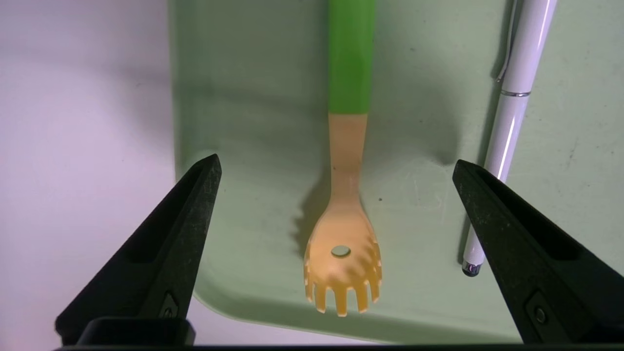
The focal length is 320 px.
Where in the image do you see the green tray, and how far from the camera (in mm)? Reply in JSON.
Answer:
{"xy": [253, 195], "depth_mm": 146}

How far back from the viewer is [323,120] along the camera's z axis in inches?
4.98

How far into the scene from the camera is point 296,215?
15.1 cm

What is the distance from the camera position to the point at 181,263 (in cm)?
8.4

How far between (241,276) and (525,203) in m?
0.139

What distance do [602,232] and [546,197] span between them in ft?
0.121

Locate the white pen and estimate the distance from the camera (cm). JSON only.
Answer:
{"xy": [510, 121], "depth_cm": 11.5}

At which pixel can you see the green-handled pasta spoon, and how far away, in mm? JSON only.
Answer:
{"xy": [343, 220], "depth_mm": 136}

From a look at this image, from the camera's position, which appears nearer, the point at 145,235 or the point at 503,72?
the point at 145,235

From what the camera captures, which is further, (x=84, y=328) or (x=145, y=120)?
(x=145, y=120)

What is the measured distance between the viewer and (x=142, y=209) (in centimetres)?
15.6

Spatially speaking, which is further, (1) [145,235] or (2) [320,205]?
(2) [320,205]

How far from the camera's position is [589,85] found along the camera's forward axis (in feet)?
0.375

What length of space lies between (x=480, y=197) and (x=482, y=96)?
41 mm

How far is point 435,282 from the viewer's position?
16.8cm

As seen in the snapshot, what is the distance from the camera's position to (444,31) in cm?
10.8

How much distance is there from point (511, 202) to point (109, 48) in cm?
15.0

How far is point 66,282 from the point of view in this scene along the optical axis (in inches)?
7.30

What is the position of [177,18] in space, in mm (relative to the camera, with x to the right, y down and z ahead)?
(-48, -57, 111)

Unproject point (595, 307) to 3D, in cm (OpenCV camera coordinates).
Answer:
(5.7, 2.6, 6.3)
